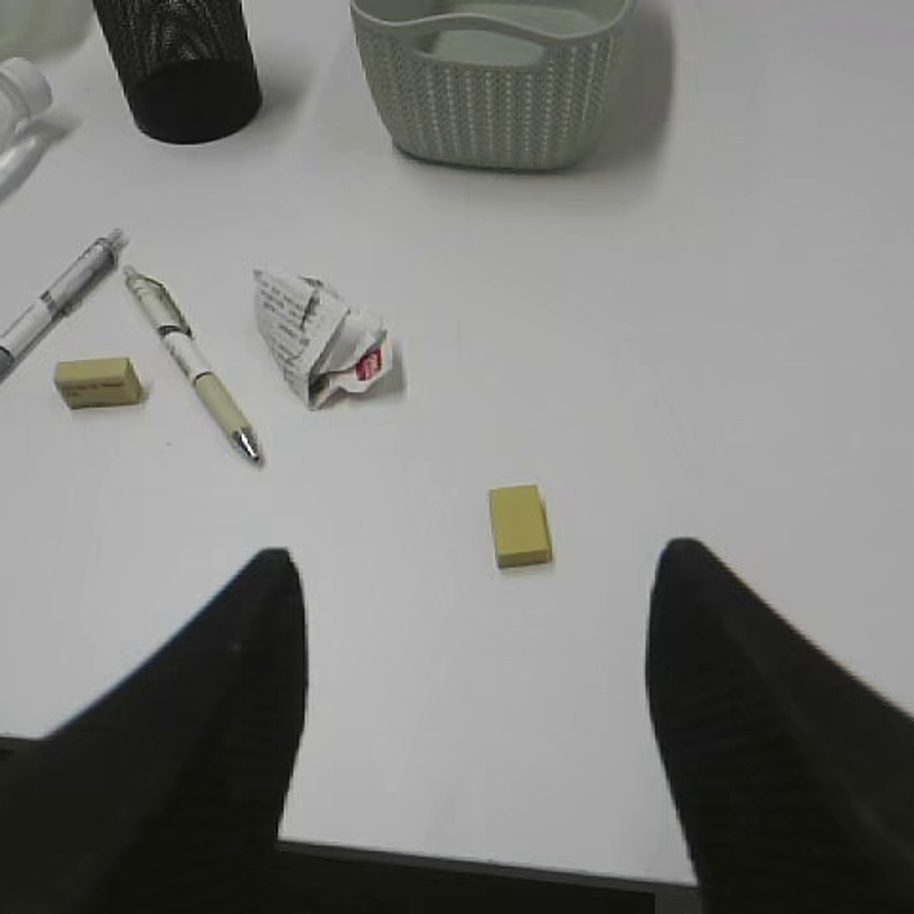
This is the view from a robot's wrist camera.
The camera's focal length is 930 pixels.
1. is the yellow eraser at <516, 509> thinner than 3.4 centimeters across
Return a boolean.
true
